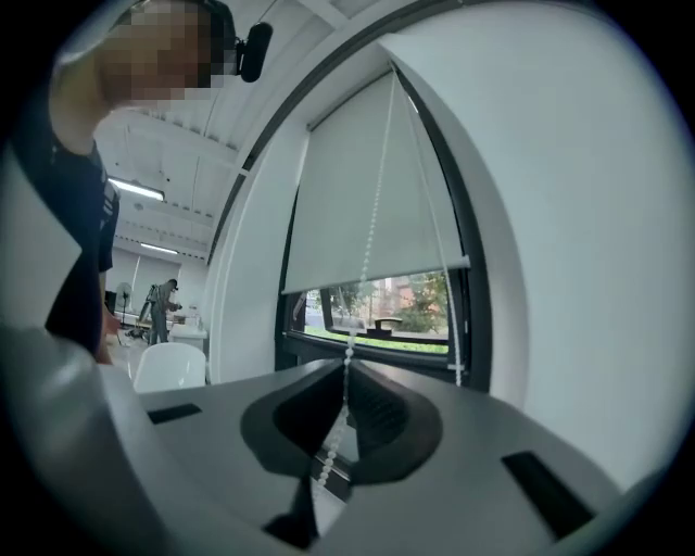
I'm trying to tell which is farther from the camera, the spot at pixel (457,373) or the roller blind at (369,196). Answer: The roller blind at (369,196).
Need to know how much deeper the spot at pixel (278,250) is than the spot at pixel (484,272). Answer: 0.526 m.
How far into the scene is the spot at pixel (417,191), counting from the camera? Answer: 0.358 m.
